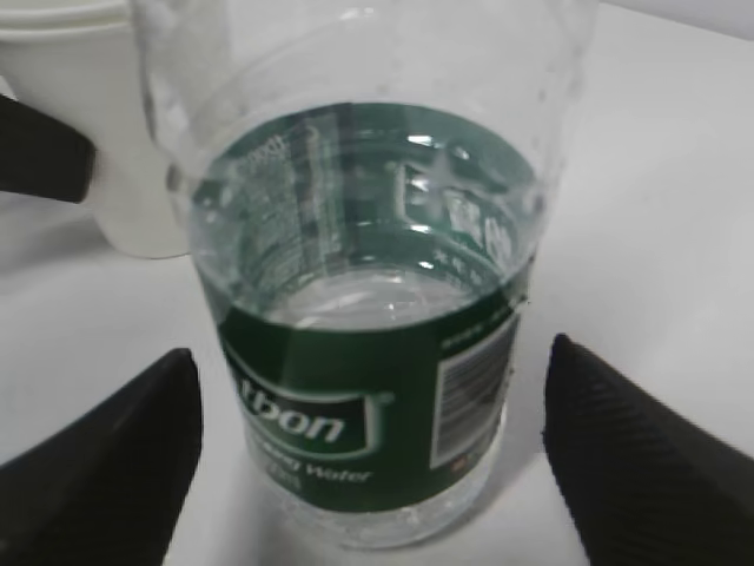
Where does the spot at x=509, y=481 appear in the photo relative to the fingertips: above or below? below
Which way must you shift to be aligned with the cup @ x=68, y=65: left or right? left
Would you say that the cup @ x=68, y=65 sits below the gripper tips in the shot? no
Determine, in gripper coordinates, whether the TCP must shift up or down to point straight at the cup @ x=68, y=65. up
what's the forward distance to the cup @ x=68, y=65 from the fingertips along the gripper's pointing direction about 6.6 centimeters
